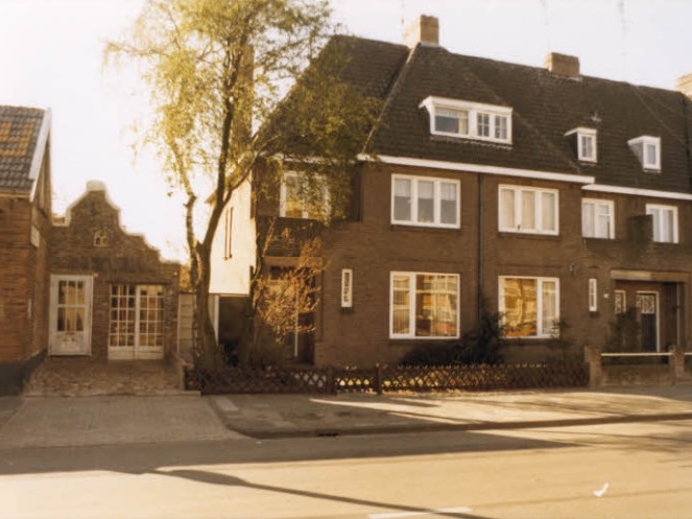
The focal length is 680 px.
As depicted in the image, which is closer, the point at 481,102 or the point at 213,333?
the point at 213,333

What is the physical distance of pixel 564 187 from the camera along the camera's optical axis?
79.2ft

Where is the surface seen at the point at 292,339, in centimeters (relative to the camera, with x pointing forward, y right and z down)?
(2238, -175, 264)

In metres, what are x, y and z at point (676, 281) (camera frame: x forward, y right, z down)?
(26.60, 12.99, 0.86)

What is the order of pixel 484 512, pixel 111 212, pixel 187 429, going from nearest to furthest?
pixel 484 512
pixel 187 429
pixel 111 212

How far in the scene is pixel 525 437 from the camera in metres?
12.4

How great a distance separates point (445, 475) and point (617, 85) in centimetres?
2648

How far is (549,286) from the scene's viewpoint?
23.7 metres

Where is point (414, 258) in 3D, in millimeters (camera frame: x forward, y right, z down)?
(21899, 2218, -34)

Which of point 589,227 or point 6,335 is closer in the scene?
point 6,335

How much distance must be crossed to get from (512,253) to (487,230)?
1234mm

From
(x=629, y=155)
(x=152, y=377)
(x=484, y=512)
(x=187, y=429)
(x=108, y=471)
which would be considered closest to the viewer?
(x=484, y=512)

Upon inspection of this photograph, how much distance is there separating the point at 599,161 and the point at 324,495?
22.3m

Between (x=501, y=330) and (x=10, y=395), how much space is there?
46.6 feet

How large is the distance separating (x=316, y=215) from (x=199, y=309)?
4.33 m

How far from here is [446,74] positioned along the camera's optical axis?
24572 millimetres

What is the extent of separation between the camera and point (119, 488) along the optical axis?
806cm

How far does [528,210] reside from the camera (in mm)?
23807

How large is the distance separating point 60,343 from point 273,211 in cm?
865

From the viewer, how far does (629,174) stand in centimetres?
2666

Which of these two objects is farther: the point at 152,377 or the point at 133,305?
the point at 133,305

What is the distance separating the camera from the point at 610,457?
33.9 ft

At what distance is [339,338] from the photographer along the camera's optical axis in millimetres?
20691
